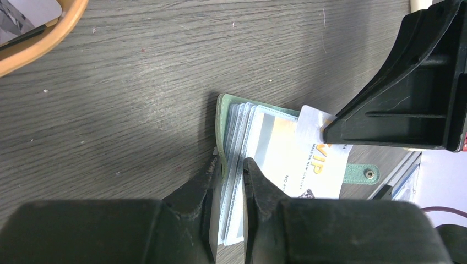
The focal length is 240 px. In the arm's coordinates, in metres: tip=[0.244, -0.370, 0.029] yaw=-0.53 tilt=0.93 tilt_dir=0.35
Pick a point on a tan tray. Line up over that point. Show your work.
Tan tray: at (26, 51)
Spot straight below the gripper: (228, 161)
Error right in the image ≈ -0.089 m
Error up in the image ≈ 0.059 m
Image right, in the arm's axes = (cos(yaw), sin(yaw)) = (cos(-0.53), sin(-0.53)) = (0.863, -0.506)
Image up, in the arm's axes = (-sin(yaw), cos(yaw)) = (0.506, 0.863)
Move = error right · image right + error up · image up = -0.089 · (0.863, -0.506) + 0.059 · (0.506, 0.863) = (-0.047, 0.096) m
New position = tip + move = (0.244, -0.370) + (-0.047, 0.096) = (0.197, -0.274) m
Distance to move = √((-0.047)² + 0.096²) = 0.107 m
Already lined up (within 0.02 m)? 0.107 ≥ 0.02, so no
